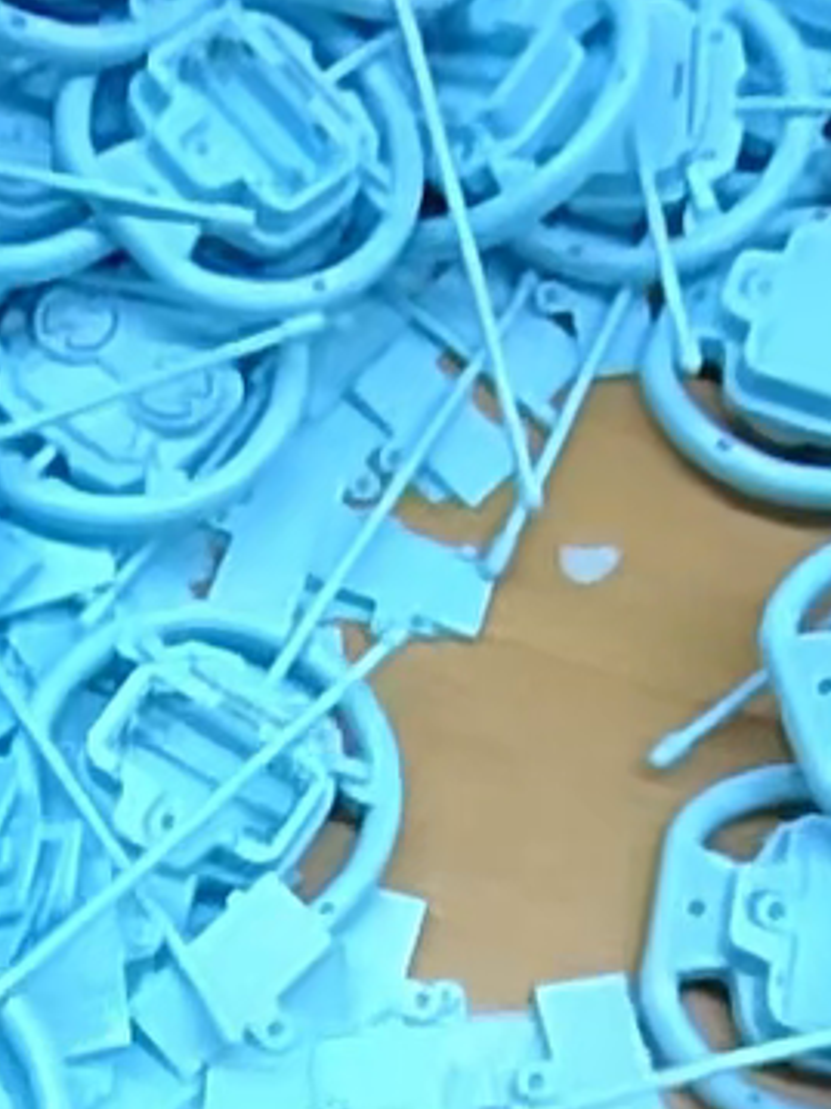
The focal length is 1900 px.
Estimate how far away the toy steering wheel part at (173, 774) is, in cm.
50.8
